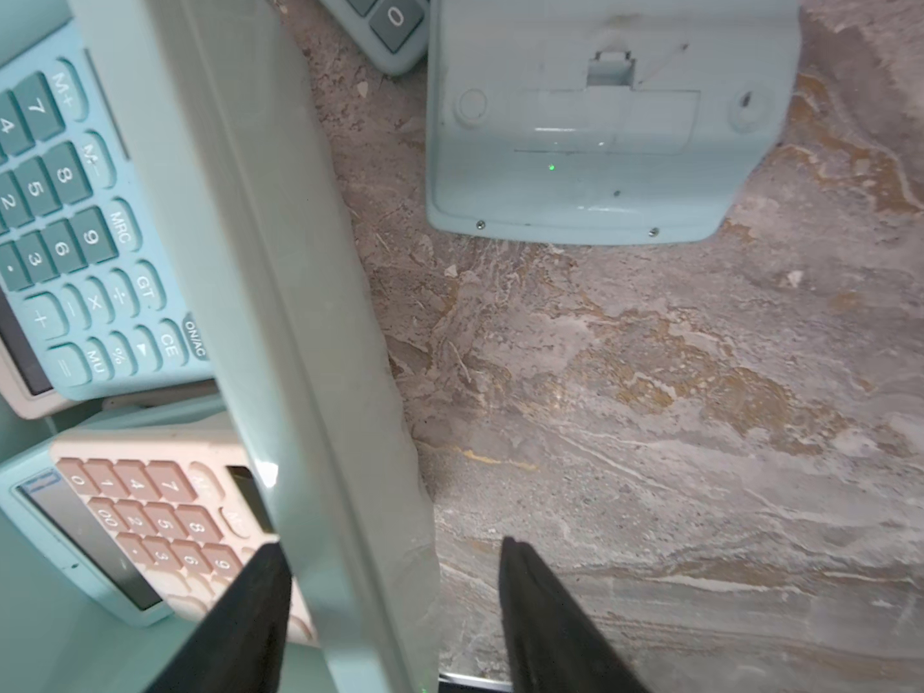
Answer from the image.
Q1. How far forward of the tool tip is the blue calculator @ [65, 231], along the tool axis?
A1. 3.9 inches from the fingertips.

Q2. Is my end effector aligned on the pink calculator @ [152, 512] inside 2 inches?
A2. no

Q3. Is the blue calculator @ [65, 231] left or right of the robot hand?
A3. Looks like left.

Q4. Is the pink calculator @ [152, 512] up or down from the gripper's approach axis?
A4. Go down.

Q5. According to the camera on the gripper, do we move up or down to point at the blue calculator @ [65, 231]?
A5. Up, in the camera frame.

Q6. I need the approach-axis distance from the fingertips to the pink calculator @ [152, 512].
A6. 2.3 inches along the approach axis.

